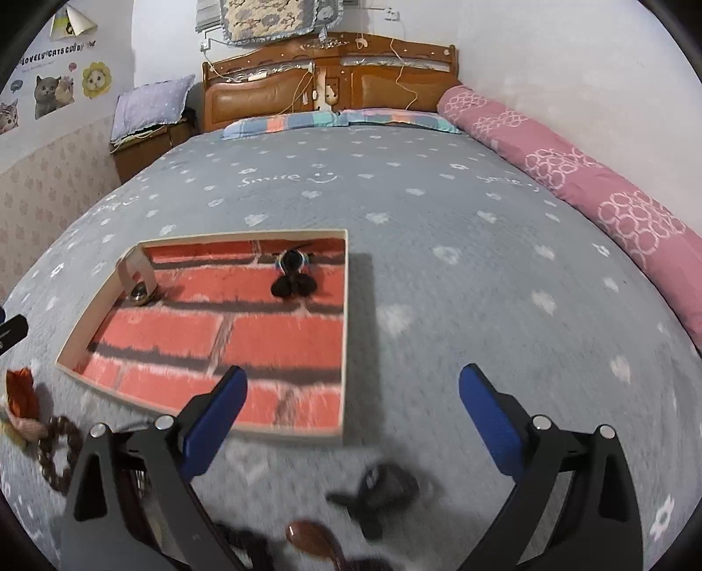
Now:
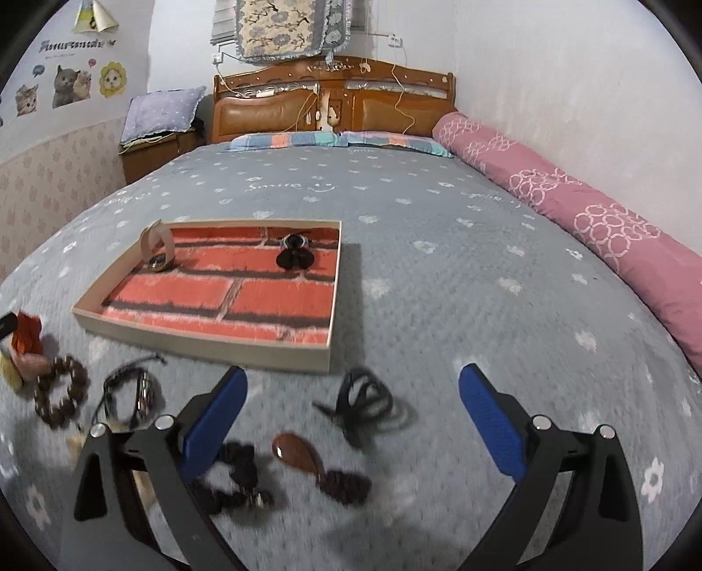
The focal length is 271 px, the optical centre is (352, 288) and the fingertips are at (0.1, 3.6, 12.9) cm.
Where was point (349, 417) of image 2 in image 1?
[368, 508]
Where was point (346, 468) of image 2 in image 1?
[367, 553]
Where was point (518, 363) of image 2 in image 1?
[555, 411]
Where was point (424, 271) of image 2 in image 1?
[449, 291]
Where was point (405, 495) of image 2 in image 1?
out of view
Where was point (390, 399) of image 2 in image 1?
[414, 483]
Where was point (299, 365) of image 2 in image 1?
[306, 439]
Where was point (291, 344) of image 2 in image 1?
[294, 425]
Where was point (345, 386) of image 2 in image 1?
[362, 476]
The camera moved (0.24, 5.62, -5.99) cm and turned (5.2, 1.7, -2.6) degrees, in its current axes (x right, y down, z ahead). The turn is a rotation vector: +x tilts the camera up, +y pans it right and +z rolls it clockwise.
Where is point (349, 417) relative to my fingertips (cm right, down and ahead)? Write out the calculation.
Match in image 1: (368, 508)
Lens distortion: too large to triangulate
Estimated depth ≈ 16.0 cm
Right of the camera ≈ -0.2 cm
Down from the camera ≈ 8.3 cm
From the fingertips = (right, down, depth) - fingertips = (-0.2, 8.3, 16.0) - (0.1, 3.6, 12.9) = (-0.3, 4.7, 3.1) cm
Between the fingers? no
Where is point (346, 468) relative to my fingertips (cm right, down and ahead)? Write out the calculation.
Match in image 1: (367, 553)
Lens distortion: too large to triangulate
Estimated depth ≈ 15.4 cm
Right of the camera ≈ -0.4 cm
Down from the camera ≈ 12.2 cm
From the fingertips = (right, down, depth) - fingertips = (-0.4, 12.2, 15.4) - (0.1, 3.6, 12.9) = (-0.5, 8.6, 2.5) cm
Between the fingers? no
